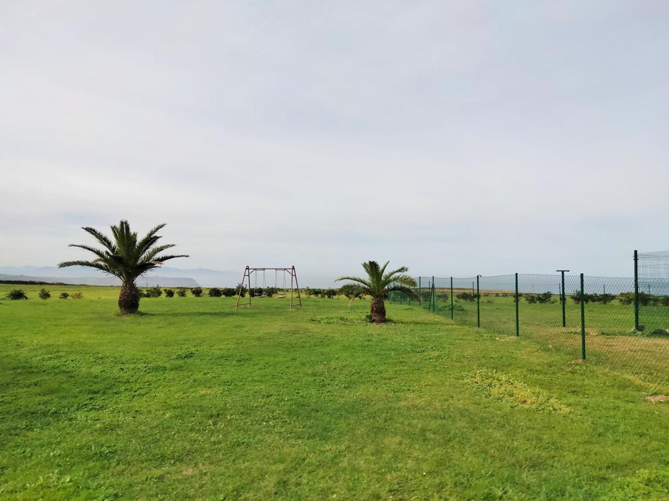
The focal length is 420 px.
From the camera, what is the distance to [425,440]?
4.96 metres

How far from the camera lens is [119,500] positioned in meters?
3.73

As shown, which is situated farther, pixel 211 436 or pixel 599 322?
pixel 599 322

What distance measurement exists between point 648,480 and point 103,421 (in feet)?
20.9

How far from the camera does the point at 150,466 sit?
14.4ft

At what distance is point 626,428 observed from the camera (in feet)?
17.4

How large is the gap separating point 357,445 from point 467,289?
1844 cm

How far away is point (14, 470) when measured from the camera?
4.26 meters

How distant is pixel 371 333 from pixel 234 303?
1552 centimetres

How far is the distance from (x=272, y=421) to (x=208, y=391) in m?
1.85

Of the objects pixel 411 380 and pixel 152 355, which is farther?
pixel 152 355

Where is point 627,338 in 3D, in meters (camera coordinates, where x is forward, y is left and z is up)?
(11.95, -8.34, -2.52)

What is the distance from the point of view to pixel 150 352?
1009cm

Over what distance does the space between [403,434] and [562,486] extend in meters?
1.75

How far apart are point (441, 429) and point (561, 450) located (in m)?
1.33

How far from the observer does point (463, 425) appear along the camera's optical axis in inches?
214

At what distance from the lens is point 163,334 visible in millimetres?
12852

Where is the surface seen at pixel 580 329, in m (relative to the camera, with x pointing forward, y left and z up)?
(14.23, -8.34, -2.68)

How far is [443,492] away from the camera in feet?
12.6

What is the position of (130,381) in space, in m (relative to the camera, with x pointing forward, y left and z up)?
(7.67, 3.72, -2.40)

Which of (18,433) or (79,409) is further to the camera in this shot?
(79,409)

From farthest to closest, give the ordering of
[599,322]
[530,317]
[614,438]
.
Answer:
[530,317]
[599,322]
[614,438]

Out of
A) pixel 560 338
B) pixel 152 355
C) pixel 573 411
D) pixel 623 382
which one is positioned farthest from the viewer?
pixel 560 338
